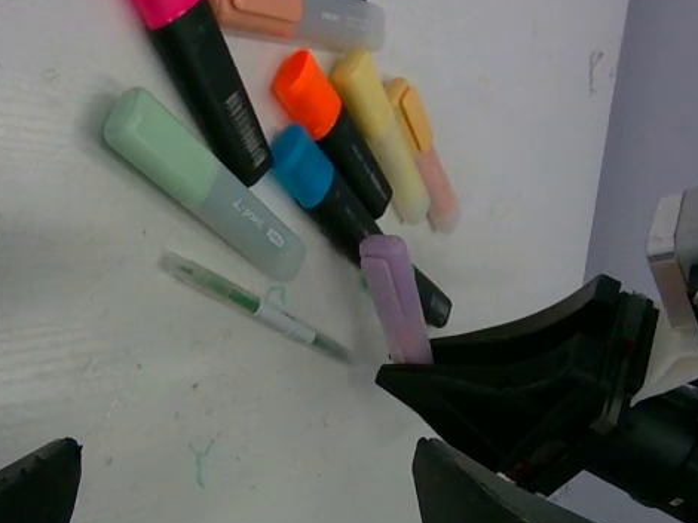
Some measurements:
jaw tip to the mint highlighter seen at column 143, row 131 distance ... 4.7 in
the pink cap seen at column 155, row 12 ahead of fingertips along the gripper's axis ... 5.5 in
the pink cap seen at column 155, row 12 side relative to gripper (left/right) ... Left
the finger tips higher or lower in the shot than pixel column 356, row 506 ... Higher
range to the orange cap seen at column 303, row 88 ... 10.2 in
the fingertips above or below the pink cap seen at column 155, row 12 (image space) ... Below
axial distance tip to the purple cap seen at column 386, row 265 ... 5.2 in
